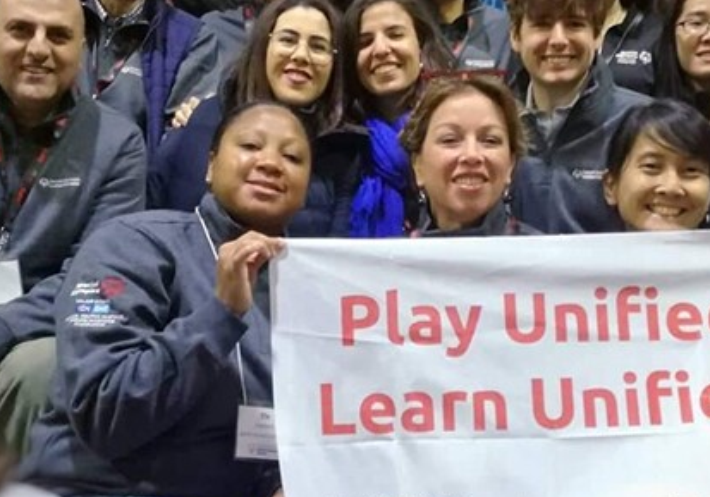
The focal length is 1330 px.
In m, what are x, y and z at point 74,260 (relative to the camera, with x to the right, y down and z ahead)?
(-0.45, 0.02, 2.17)

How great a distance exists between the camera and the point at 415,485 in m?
2.05

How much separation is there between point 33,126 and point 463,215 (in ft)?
2.51

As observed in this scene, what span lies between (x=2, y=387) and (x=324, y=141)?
3.87 ft

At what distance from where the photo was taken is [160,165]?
2.99m

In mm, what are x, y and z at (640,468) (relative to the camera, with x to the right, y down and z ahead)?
(456, 351, 2115)

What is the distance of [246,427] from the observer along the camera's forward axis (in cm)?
210

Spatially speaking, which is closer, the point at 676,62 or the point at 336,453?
the point at 336,453

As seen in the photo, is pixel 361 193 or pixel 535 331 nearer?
pixel 535 331

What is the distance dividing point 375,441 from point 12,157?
76 cm

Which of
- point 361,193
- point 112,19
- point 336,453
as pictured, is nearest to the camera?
point 336,453

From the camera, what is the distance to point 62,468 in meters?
1.90

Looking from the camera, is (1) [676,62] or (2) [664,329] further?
(1) [676,62]

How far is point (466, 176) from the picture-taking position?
7.81ft

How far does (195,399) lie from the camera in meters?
2.07

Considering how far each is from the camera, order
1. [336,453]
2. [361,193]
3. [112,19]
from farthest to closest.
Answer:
1. [112,19]
2. [361,193]
3. [336,453]

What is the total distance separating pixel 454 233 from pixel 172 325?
0.56 metres

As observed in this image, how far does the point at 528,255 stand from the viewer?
218cm

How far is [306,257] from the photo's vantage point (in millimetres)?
2138

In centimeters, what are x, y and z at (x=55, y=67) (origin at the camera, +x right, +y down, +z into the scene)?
(-53, -32, 239)

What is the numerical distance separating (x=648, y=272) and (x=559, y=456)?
0.36m

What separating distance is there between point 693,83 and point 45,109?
1606 millimetres

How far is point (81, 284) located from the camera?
6.98 ft
